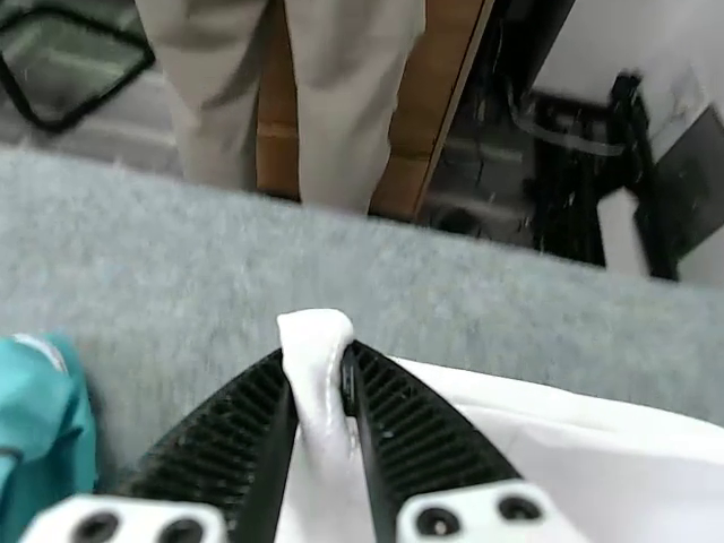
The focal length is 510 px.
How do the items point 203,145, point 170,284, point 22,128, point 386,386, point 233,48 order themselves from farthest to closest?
point 22,128 > point 203,145 > point 233,48 > point 170,284 > point 386,386

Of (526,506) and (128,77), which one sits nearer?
(526,506)

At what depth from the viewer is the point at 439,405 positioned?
3.88 inches

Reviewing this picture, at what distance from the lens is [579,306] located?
0.996ft

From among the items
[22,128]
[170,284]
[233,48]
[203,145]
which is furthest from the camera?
[22,128]

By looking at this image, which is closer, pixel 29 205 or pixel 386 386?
pixel 386 386

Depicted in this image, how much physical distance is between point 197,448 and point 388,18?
53.0 cm

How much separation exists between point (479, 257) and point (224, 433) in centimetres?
25.2

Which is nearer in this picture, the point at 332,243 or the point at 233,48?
the point at 332,243

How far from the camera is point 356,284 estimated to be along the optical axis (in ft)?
1.01

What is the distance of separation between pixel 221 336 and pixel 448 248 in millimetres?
148

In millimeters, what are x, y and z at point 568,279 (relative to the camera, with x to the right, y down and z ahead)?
(133, 8, 313)

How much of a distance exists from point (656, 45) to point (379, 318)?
4.187 feet

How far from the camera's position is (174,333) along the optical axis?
0.29 meters

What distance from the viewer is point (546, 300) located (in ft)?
1.00

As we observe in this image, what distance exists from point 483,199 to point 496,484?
46.38 inches

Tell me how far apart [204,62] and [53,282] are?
397mm

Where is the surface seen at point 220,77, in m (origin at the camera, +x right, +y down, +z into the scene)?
(-0.156, -0.229, 0.626)

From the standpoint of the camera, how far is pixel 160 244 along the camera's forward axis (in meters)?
0.32

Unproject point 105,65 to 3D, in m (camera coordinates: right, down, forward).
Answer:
(-0.613, -0.508, 1.303)

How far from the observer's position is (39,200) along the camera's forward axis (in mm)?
333

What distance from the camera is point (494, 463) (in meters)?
0.08

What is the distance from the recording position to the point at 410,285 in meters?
0.31
